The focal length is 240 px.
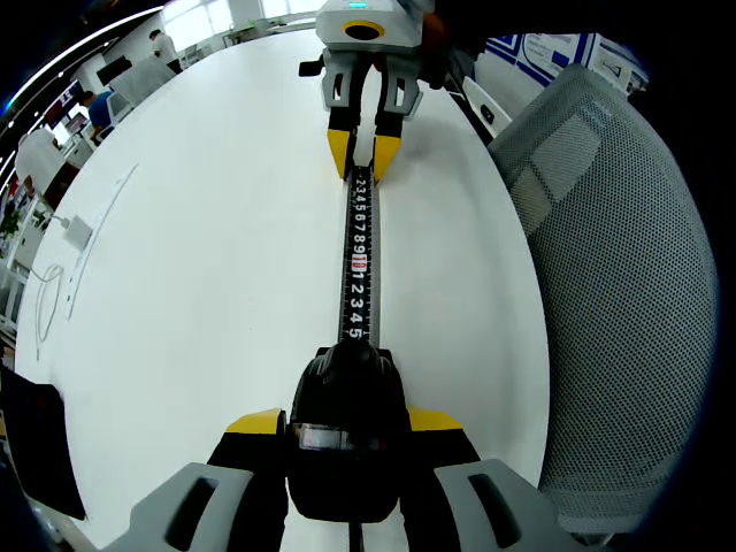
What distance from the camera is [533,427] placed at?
13.5 cm

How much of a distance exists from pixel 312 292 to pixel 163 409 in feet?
0.556

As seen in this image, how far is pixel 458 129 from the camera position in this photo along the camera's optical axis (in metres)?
0.261

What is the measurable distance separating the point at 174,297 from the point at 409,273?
0.680 feet

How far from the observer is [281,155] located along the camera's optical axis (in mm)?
238

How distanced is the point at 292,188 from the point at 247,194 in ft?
0.158

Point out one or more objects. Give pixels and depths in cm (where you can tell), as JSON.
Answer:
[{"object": "black tape measure case", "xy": [345, 429], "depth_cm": 7.5}, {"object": "grey mesh chair", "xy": [621, 298]}]

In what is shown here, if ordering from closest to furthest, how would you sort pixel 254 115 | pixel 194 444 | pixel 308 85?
pixel 194 444
pixel 254 115
pixel 308 85

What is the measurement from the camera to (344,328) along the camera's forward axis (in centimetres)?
16.4

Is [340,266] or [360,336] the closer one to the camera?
[360,336]

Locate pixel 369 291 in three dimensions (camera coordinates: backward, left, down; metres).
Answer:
(-0.172, -0.009, 0.000)

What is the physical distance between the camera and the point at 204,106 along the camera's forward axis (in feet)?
1.112

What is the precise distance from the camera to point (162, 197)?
229mm

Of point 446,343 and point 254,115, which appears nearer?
point 446,343

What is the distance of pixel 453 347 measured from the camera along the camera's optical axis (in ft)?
0.530

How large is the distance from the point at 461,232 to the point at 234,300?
0.198m

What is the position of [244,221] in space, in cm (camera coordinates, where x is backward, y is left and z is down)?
(-20.4, 10.4, -6.4)

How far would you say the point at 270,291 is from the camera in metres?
0.179
